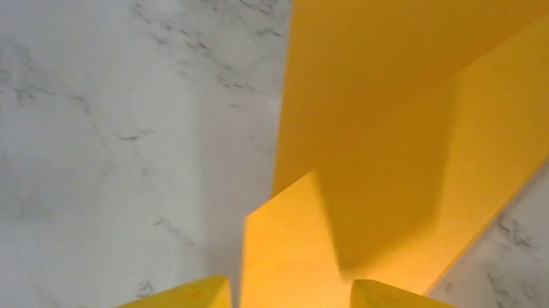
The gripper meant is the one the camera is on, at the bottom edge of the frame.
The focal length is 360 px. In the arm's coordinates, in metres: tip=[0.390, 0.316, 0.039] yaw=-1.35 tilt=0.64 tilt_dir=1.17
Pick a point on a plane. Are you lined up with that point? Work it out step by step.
Plane: at (411, 116)
Spot straight below the gripper: (306, 286)
Gap right in the image ≈ 0.026 m
Gap up in the image ≈ 0.046 m
Image right, in the arm's axes = (cos(yaw), sin(yaw)) = (cos(-1.35), sin(-1.35)) = (0.219, -0.976)
Image up, in the arm's axes = (-sin(yaw), cos(yaw)) = (0.976, 0.219)
Move = gap right × image right + gap up × image up = 0.026 × (0.219, -0.976) + 0.046 × (0.976, 0.219) = (0.051, -0.015) m
New position = tip + move = (0.390, 0.316) + (0.051, -0.015) = (0.441, 0.301) m
Distance to move = √(0.051² + (-0.015)²) = 0.053 m
Lined up (within 0.02 m)? 0.053 ≥ 0.02, so no
